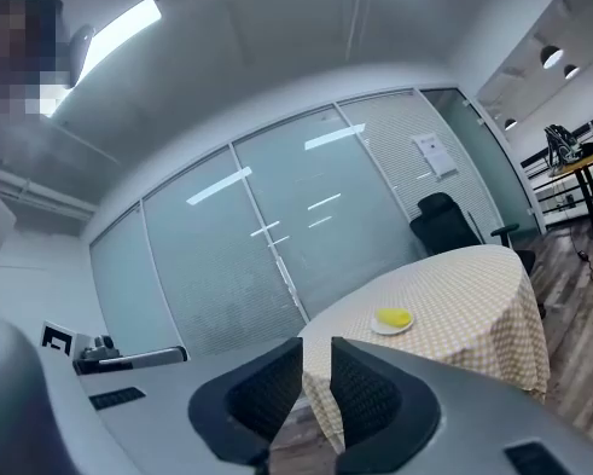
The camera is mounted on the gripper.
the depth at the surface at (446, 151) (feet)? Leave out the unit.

4.5

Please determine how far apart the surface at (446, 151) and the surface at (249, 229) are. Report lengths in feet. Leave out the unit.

6.5

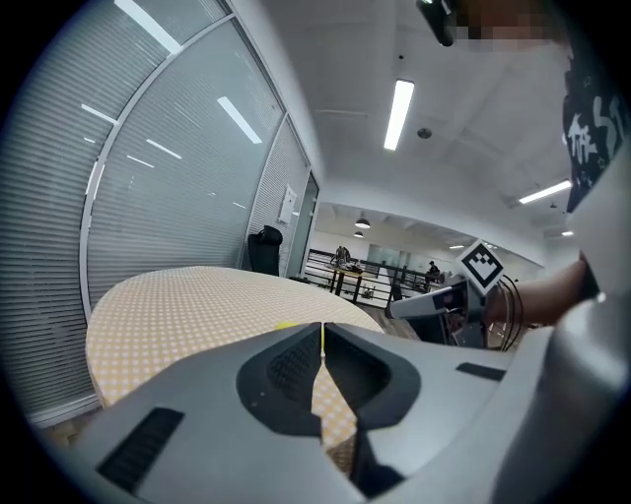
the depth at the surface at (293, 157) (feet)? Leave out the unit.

5.5

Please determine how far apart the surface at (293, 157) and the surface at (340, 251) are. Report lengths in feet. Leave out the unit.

5.5

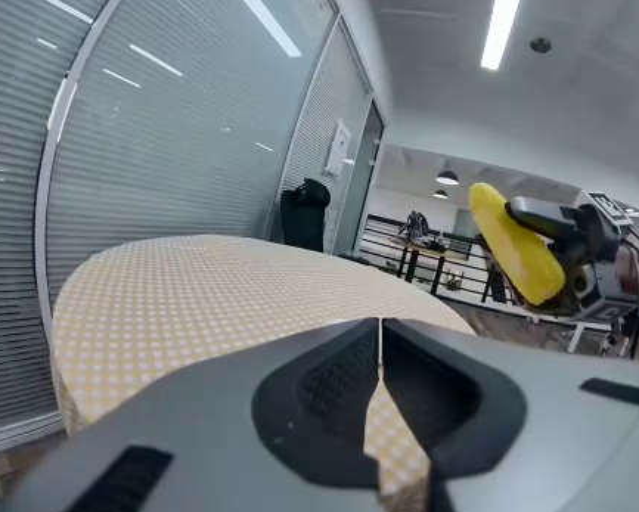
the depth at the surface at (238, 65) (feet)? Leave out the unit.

2.5

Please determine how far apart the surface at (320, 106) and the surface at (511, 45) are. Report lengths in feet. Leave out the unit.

7.5

